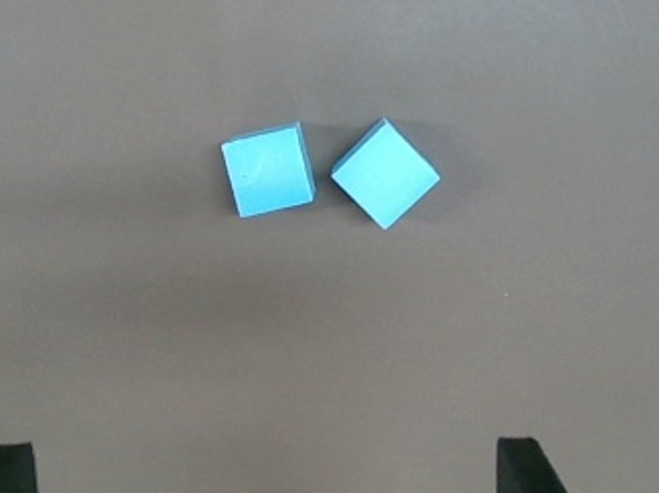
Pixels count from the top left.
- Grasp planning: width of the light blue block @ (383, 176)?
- 6.6 centimeters or so.
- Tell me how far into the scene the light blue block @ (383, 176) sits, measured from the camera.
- It's roughly 60.8 centimeters from the lens.
